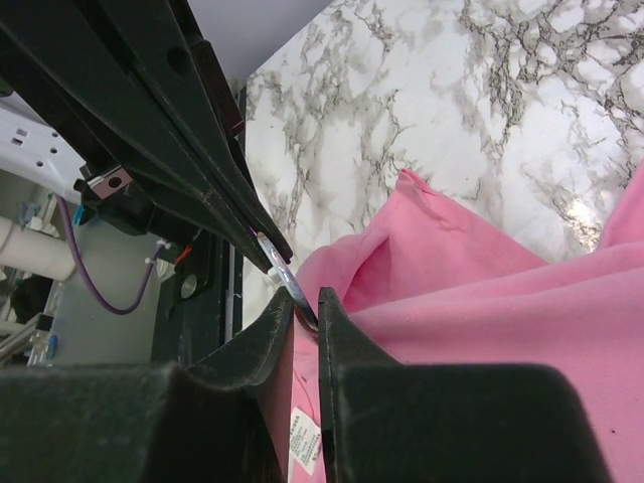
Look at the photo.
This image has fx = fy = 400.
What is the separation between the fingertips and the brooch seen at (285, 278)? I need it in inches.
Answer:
0.5 in
